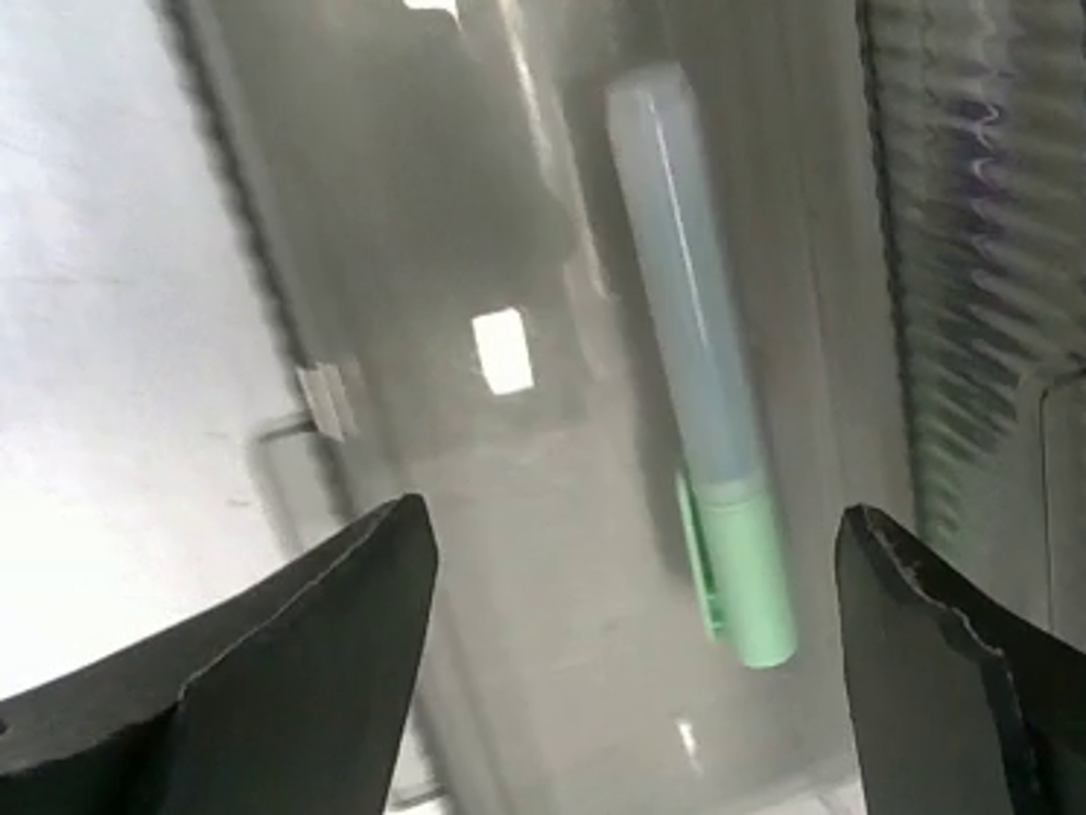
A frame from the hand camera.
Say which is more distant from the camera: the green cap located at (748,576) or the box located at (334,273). The green cap
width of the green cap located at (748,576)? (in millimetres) 21 mm
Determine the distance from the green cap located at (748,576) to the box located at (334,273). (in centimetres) 10.2 cm
